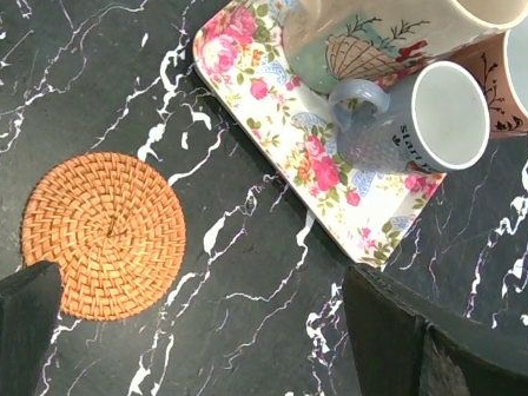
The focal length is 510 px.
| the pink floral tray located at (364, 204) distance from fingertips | 0.272 meters. |
